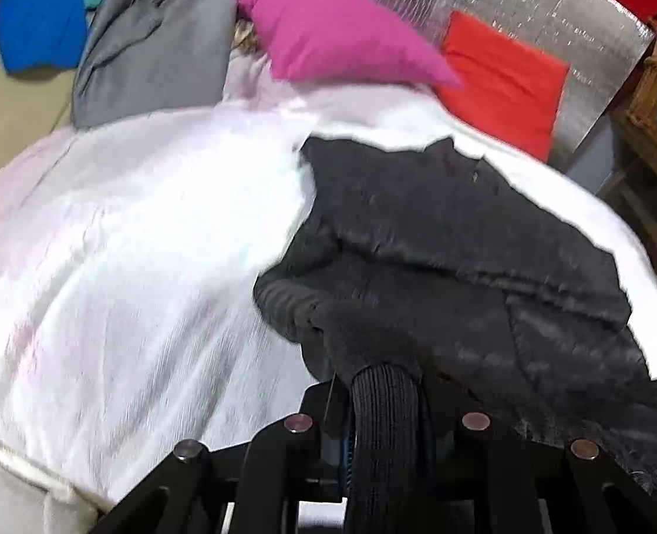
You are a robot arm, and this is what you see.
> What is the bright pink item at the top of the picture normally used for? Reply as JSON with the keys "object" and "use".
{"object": "pillow", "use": "supporting the head or body while resting"}
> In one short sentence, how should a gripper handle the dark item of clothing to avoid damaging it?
Grip a thick fold of the fabric gently and lift it slowly so it doesn't snag or tear.
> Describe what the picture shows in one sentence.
A black gripper holds part of a black garment lying on a white cloth-covered surface, with pink and red cushions and some grey and blue fabric behind it.
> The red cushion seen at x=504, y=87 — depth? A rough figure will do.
Around 81 cm.
